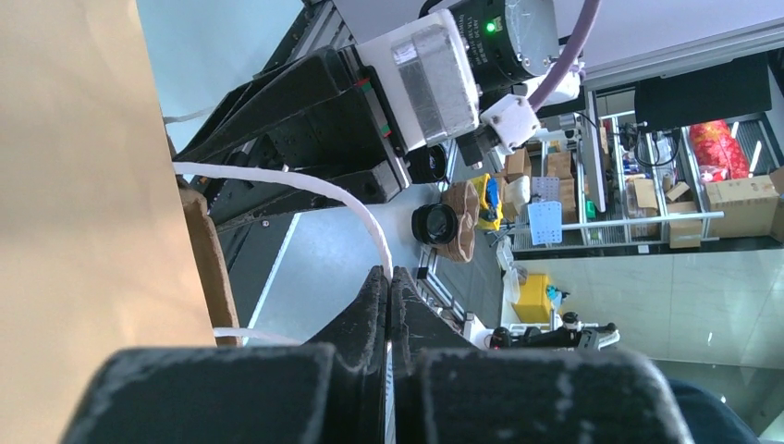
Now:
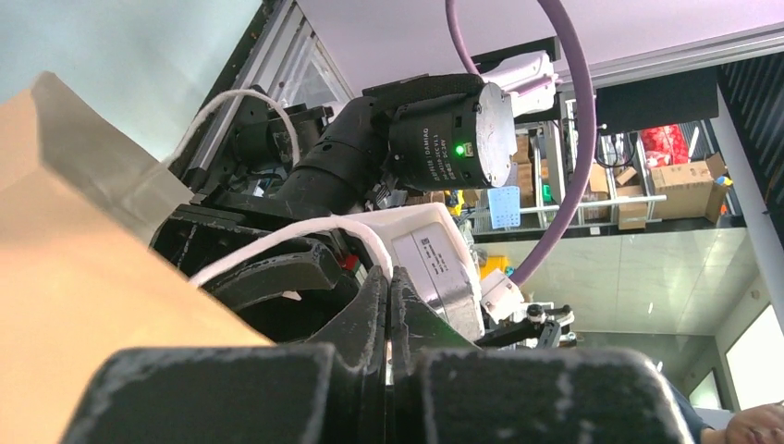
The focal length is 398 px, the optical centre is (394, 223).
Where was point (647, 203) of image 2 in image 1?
[702, 221]
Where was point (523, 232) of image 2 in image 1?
[565, 249]
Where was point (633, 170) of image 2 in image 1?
[686, 185]
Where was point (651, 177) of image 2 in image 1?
[706, 192]
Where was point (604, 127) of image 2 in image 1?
[644, 124]
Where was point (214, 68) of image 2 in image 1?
[258, 62]
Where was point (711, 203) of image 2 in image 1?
[777, 220]
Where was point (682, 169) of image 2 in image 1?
[742, 184]
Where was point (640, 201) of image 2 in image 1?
[693, 217]
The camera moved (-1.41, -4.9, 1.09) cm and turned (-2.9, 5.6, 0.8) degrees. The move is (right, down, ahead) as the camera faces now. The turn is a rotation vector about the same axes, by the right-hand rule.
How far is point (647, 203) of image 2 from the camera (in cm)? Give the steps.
Same point in image 1: (702, 221)
Lens distortion: small
Corrected for the turn = (702, 221) rotated by (2.9, -5.6, -0.8) degrees = (644, 198)
Shift in y = 198 - 203 = -5 px, too small to triangulate
Depth by eye ≈ 351.2 cm
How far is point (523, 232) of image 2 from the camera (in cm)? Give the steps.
Same point in image 1: (565, 249)
Lens distortion: small
Corrected for the turn = (565, 249) rotated by (2.9, -5.6, -0.8) degrees = (521, 226)
Shift in y = 226 - 232 = -6 px, too small to triangulate
Depth by eye ≈ 413.6 cm
